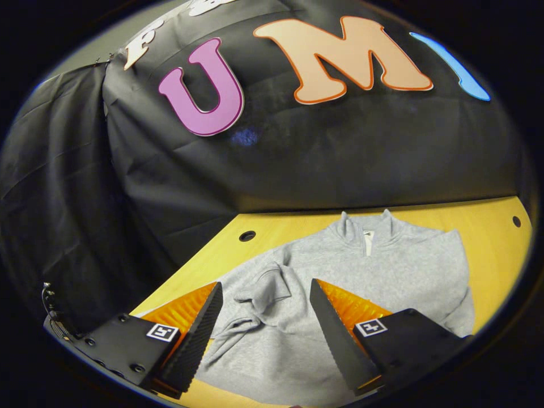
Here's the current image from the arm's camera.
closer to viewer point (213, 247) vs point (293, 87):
point (293, 87)
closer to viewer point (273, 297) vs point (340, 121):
point (273, 297)
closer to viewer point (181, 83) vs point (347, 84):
point (347, 84)
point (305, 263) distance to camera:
0.358 m
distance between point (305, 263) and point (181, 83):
0.603 m
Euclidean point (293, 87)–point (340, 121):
0.138 m
